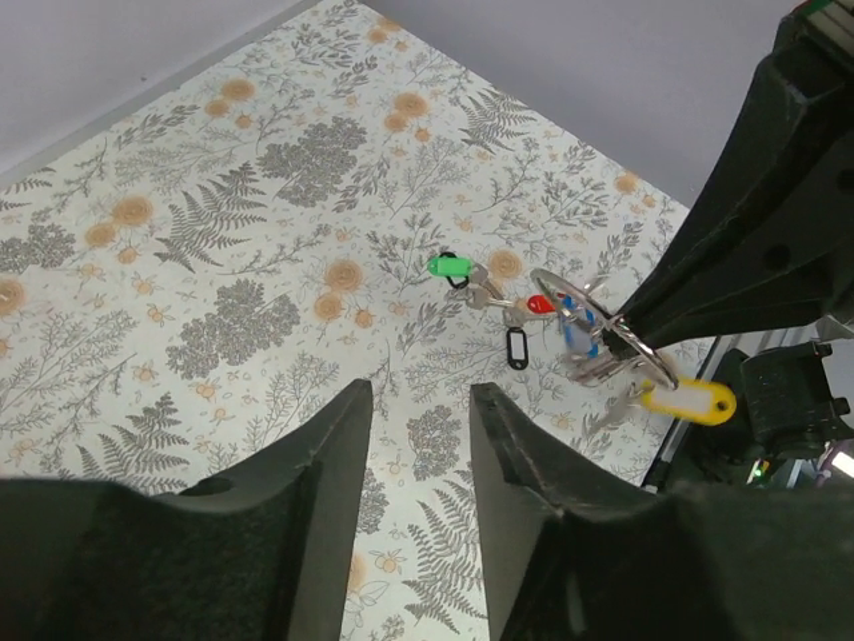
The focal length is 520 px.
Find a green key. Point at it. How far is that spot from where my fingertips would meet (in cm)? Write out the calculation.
Where the fingertips would meet: at (417, 392), depth: about 14.9 cm
Green key: at (458, 267), depth: about 57.5 cm
Ahead = object depth - fingertip depth = 57.5 - 14.9 = 42.6 cm
Right of the fingertips: about 3.5 cm
Down from the fingertips: about -8.4 cm
Straight-line distance = sqrt(ahead^2 + right^2 + down^2) = sqrt(42.6^2 + 3.5^2 + (-8.4)^2) = 43.6 cm
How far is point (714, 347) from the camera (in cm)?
58.7
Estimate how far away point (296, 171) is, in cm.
60.7
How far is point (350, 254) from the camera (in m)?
0.568
